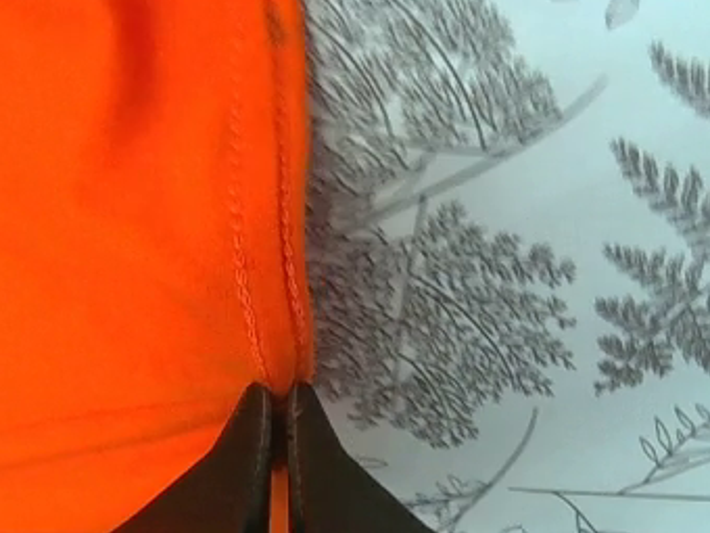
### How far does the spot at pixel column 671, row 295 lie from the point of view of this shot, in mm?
170 mm.

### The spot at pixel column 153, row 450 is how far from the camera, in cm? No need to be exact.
It's about 19 cm away.

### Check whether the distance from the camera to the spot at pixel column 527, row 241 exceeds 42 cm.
no

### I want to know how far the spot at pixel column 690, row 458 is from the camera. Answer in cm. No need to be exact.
18 cm, roughly.

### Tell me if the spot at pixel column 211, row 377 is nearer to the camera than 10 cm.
no

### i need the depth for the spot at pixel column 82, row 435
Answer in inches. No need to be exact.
I'd estimate 8 in.

